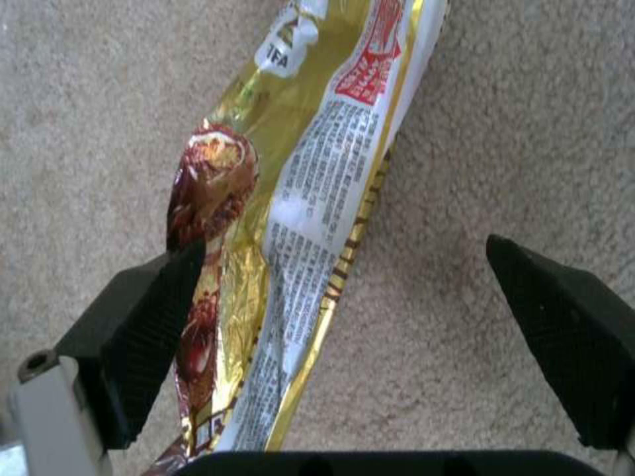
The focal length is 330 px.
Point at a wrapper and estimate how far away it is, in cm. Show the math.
Position in the image: (281, 172)
Opposite edges: (173, 190), (353, 258)
Apparent size = √((353 − 173)² + (258 − 190)²) = 192 px
Real size ≈ 6.7 cm
Distance from the camera = focal length × real size ÷ apparent size = 330 × 6.7 ÷ 192 = 11.5 cm
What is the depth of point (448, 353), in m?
0.13
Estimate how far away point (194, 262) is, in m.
0.11
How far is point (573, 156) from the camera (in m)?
0.12
